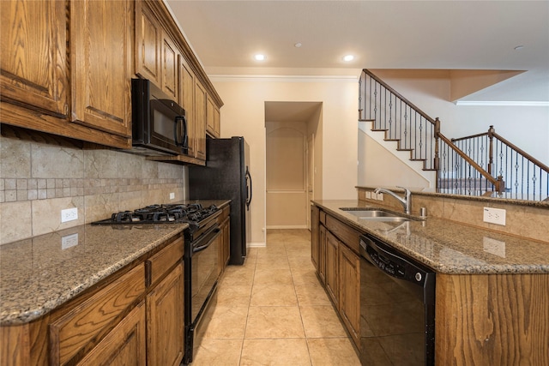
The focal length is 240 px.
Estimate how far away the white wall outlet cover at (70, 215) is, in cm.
138.6
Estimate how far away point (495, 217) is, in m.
1.281
